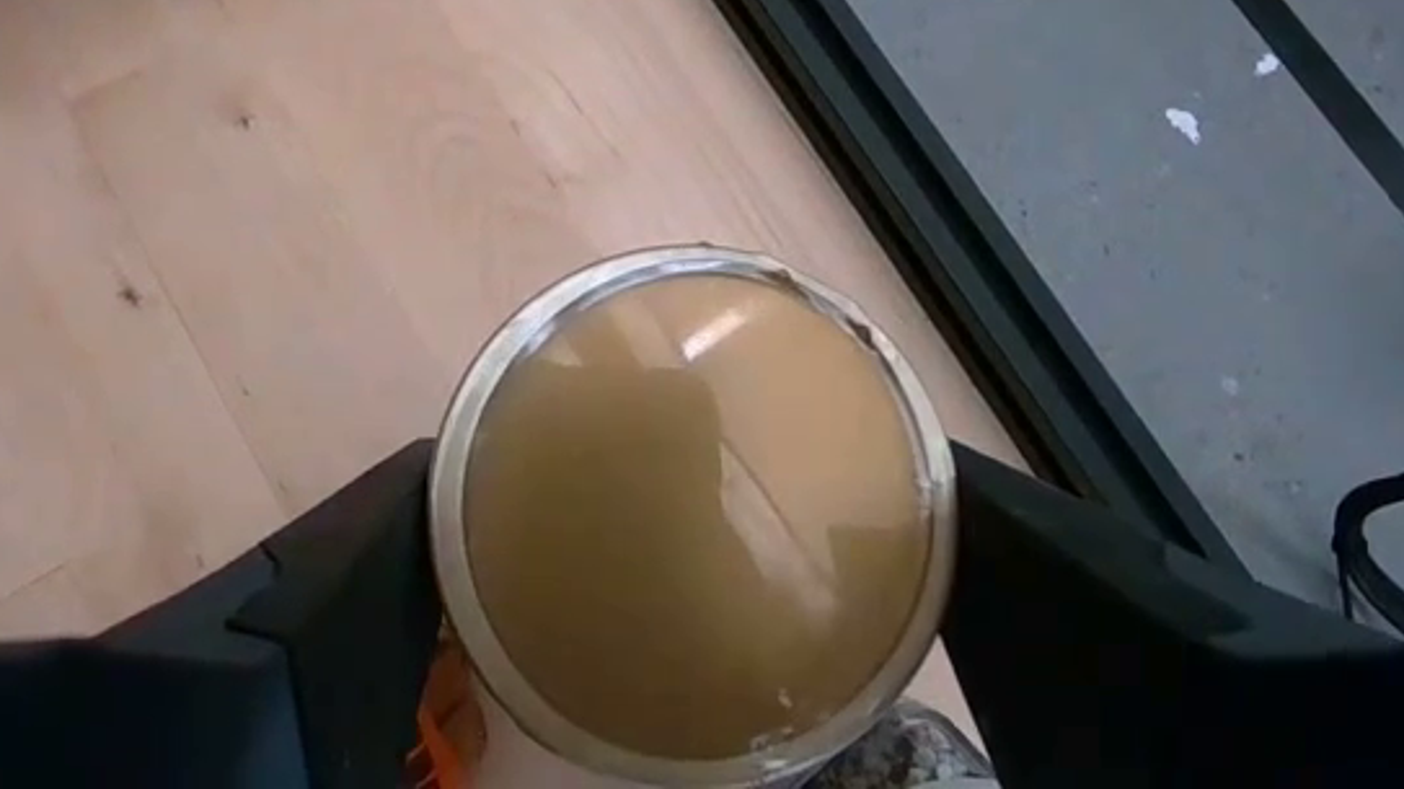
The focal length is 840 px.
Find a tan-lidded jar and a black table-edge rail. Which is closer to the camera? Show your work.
Tan-lidded jar: pixel (691, 469), depth ~ 8.8 cm
Black table-edge rail: pixel (1035, 371), depth ~ 19.7 cm
Compare the depths: 8.8 < 19.7
Closer: tan-lidded jar
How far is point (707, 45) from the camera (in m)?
0.222
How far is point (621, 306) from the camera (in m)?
0.091
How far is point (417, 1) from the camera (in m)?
0.218
